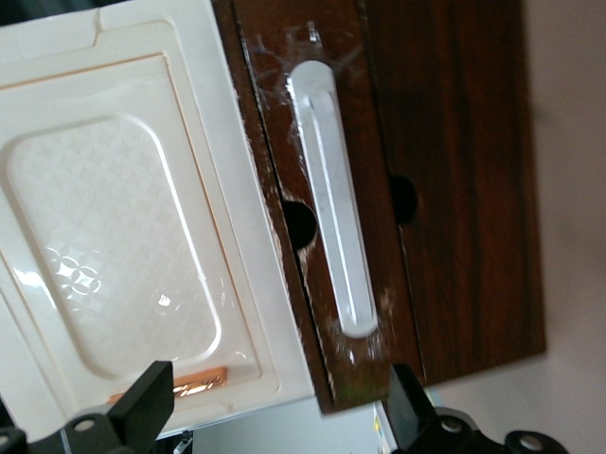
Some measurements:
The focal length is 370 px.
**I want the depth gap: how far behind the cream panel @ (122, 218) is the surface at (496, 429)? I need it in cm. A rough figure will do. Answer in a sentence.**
The surface at (496, 429) sits deeper in the scene than the cream panel @ (122, 218), by 21 cm.

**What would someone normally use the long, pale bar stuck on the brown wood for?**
Pulling the drawer open

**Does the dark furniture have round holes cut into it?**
Yes, it does

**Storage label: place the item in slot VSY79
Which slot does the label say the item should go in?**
VSY79

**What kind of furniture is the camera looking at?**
A cabinet with drawers

